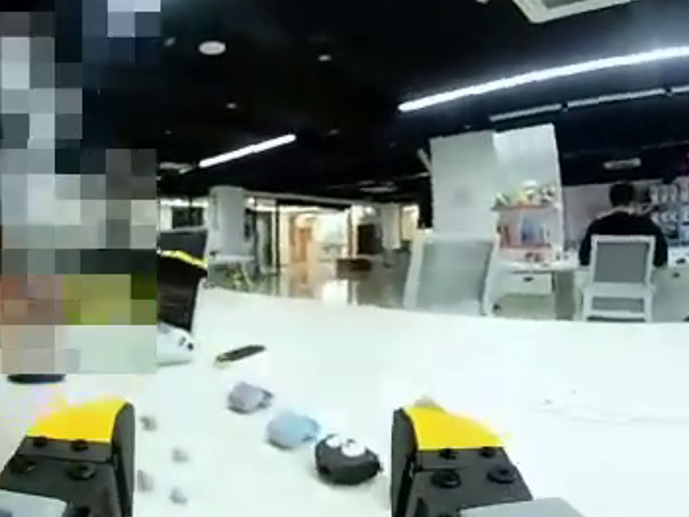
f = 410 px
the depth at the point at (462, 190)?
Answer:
5.58 m.
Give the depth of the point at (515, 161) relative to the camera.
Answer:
4.08 m.
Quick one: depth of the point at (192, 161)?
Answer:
5.75 m.
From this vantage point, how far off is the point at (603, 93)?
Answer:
4.07 m.
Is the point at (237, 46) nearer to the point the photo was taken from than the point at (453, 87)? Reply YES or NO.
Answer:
YES.
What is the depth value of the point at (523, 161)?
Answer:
4.01 m.
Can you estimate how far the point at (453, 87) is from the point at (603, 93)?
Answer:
2.11 m.
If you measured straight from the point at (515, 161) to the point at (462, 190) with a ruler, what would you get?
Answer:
1.52 m.
